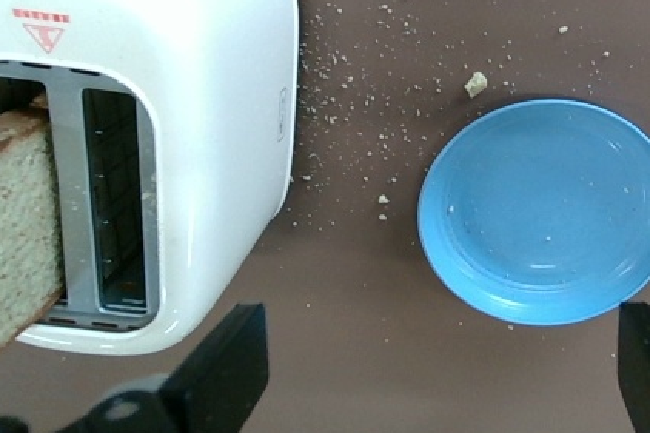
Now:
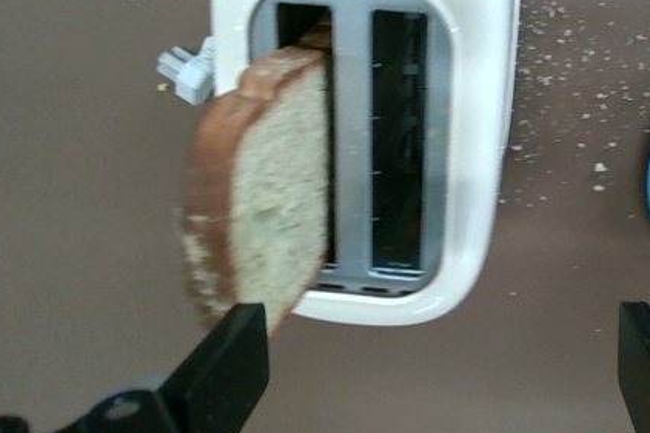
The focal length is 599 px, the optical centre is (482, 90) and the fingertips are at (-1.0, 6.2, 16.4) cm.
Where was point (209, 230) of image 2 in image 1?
out of view
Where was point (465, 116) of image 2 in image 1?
[169, 184]
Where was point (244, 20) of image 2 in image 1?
out of view
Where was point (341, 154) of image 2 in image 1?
[64, 208]
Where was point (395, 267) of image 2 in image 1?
[126, 304]
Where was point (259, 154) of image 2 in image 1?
out of view
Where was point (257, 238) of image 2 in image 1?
out of view
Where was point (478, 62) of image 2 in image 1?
[178, 139]
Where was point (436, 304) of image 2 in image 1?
[162, 337]
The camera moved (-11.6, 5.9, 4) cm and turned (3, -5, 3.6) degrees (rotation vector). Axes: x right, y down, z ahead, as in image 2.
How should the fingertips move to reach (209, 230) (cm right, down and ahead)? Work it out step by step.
Match in image 1: out of view, so can't triangulate
Estimated depth: about 19.8 cm
Right of the camera = (x - centre x) * depth / focal length = (209 - 482) * 19.8 / 599 = -9.0 cm
Down from the camera = (y - centre y) * depth / focal length = (230 - 90) * 19.8 / 599 = 4.6 cm
From the fingertips = (right, down, depth) - fingertips = (-9.0, 4.6, 19.8) - (-1.0, 6.2, 16.4) = (-8.0, -1.6, 3.4) cm
Would closing now pinch that exact spot? no
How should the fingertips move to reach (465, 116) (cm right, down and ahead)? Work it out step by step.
Match in image 1: (169, 184)
Lens distortion: small
Corrected for the turn = (169, 184) rotated by (-3, 5, -3.6) degrees = (237, 229)
Shift in x = 237 - 465 = -228 px
Pixels from centre = 237 - 482 = -245 px
Depth = (focal length * move right - pixels from centre * move ahead) / shift = (599 * (-11.6) - (-245) * 4) / (-228) = (-6948.4 - (-980)) / (-228) = -5968.4 / (-228) = 26.2 cm
Right of the camera = (x - centre x) * depth / focal length = (465 - 482) * 26.2 / 599 = -0.7 cm
Down from the camera = (y - centre y) * depth / focal length = (116 - 90) * 26.2 / 599 = 1.1 cm
From the fingertips = (right, down, depth) - fingertips = (-0.7, 1.1, 26.2) - (-1.0, 6.2, 16.4) = (0.3, -5.1, 9.8) cm
Would closing now pinch that exact spot? no
